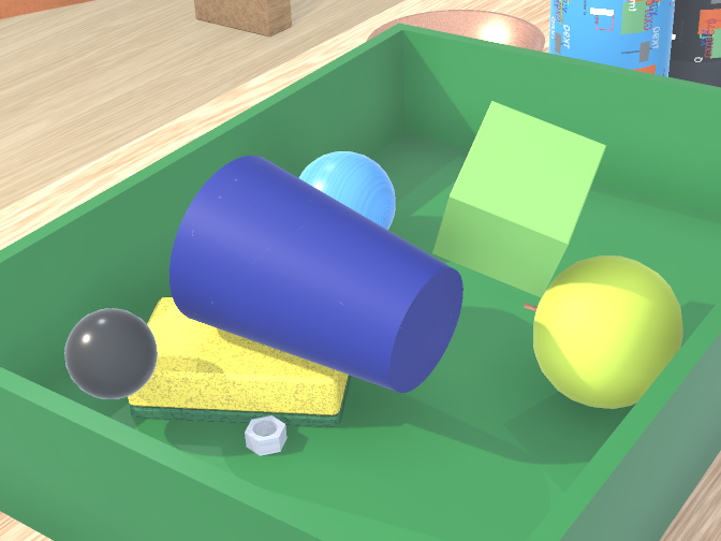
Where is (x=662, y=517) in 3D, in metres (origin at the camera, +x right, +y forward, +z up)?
(0.119, 0.486, -0.097)

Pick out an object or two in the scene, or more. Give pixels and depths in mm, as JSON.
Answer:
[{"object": "cup", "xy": [311, 277], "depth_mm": 511}, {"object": "nut", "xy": [265, 435], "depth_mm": 554}, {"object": "block", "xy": [517, 199], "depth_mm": 514}, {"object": "ball", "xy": [111, 353], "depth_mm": 519}]

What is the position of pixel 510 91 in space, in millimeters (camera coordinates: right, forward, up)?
(91, 751, 109)

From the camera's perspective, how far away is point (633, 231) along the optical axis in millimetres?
693

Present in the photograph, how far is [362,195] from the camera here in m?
0.651

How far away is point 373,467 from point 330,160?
19.5cm

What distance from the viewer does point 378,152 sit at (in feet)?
2.599

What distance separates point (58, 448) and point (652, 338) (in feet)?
0.811

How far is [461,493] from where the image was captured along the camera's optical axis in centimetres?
51.6

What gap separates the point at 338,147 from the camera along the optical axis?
0.753 m

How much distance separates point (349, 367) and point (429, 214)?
8.67 inches

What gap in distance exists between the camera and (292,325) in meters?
0.519

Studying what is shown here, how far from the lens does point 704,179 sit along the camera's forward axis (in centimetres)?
70.1

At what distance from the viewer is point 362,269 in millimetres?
507
